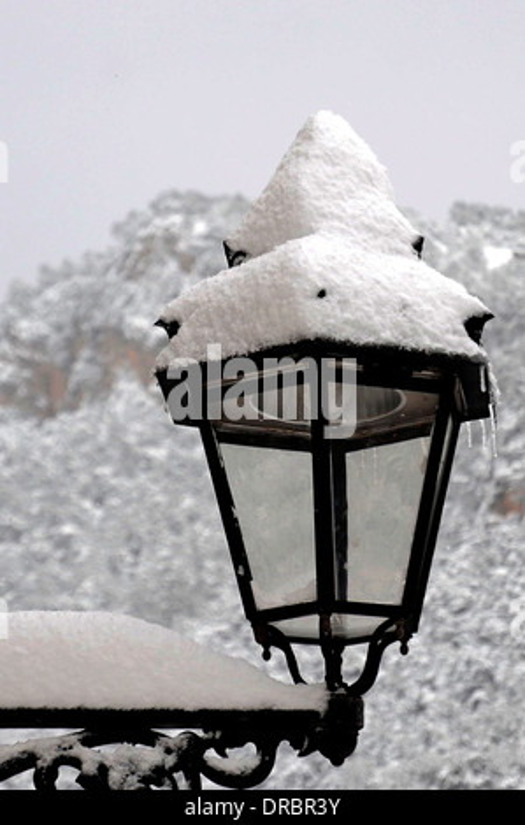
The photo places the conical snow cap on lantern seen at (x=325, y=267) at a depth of 3.28 m.
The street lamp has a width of 0.49 m.
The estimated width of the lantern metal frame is 0.52 m.
